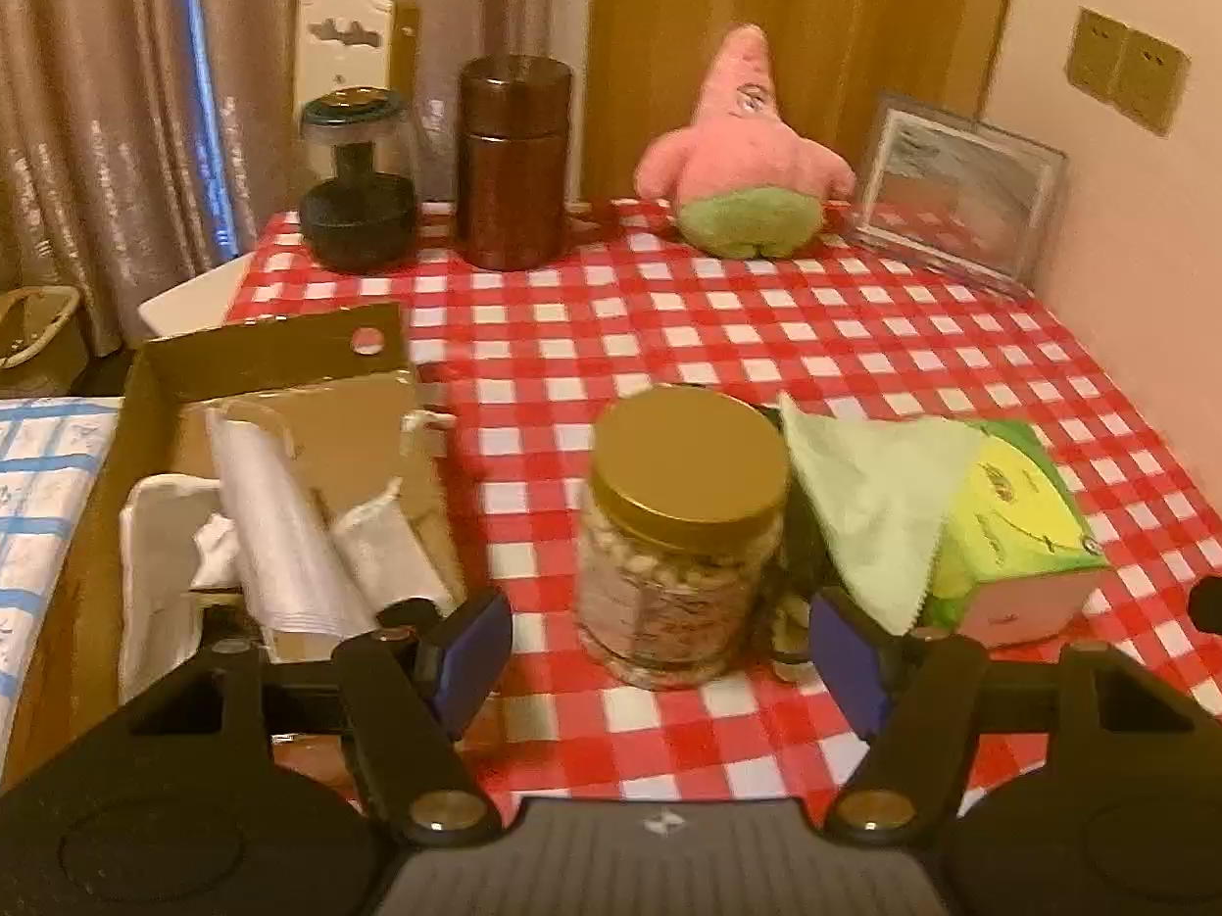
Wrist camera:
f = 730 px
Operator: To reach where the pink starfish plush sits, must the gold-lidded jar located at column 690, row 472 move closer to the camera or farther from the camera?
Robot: Farther.
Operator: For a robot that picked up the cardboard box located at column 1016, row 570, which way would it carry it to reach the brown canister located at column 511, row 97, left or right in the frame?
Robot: Left.
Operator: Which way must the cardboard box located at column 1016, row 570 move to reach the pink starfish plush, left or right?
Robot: Left.
